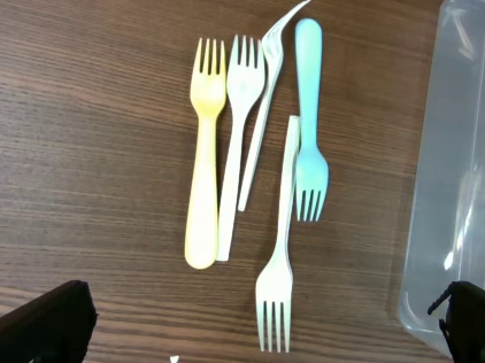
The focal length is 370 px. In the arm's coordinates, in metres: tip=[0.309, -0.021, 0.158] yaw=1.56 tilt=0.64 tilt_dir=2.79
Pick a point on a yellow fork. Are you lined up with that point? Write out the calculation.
Yellow fork: at (208, 78)
Spot straight below the gripper: (211, 248)
Error right in the picture ≈ -0.006 m
Error up in the picture ≈ 0.120 m
Picture right, in the arm's axes = (cos(yaw), sin(yaw)) = (cos(1.56), sin(1.56)) = (0.011, 1.000)
Picture up, in the arm's axes = (-sin(yaw), cos(yaw)) = (-1.000, 0.011)
Move = error right * picture right + error up * picture up = -0.006 * (0.011, 1.000) + 0.120 * (-1.000, 0.011) = (-0.120, -0.005) m
Target = tip + move = (0.309, -0.021) + (-0.120, -0.005) = (0.189, -0.026) m
Distance to move = sqrt((-0.120)^2 + (-0.005)^2) = 0.120 m
Lined up (within 0.02 m)? 0.120 >= 0.02, so no
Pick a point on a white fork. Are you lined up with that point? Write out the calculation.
White fork: at (246, 70)
Spot straight below the gripper: (211, 248)
Error right in the picture ≈ 0.020 m
Error up in the picture ≈ 0.125 m
Picture right, in the arm's axes = (cos(yaw), sin(yaw)) = (cos(1.56), sin(1.56)) = (0.011, 1.000)
Picture up, in the arm's axes = (-sin(yaw), cos(yaw)) = (-1.000, 0.011)
Move = error right * picture right + error up * picture up = 0.020 * (0.011, 1.000) + 0.125 * (-1.000, 0.011) = (-0.125, 0.021) m
Target = tip + move = (0.309, -0.021) + (-0.125, 0.021) = (0.184, 0.000) m
Distance to move = sqrt((-0.125)^2 + 0.021^2) = 0.127 m
Lined up (within 0.02 m)? 0.127 >= 0.02, so no
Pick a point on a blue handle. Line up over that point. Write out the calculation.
Blue handle: at (308, 39)
Spot straight below the gripper: (211, 248)
Error right in the picture ≈ 0.070 m
Error up in the picture ≈ 0.160 m
Picture right, in the arm's axes = (cos(yaw), sin(yaw)) = (cos(1.56), sin(1.56)) = (0.011, 1.000)
Picture up, in the arm's axes = (-sin(yaw), cos(yaw)) = (-1.000, 0.011)
Move = error right * picture right + error up * picture up = 0.070 * (0.011, 1.000) + 0.160 * (-1.000, 0.011) = (-0.159, 0.072) m
Target = tip + move = (0.309, -0.021) + (-0.159, 0.072) = (0.150, 0.051) m
Distance to move = sqrt((-0.159)^2 + 0.072^2) = 0.175 m
Lined up before the move (within 0.02 m)? 0.175 >= 0.02, so no
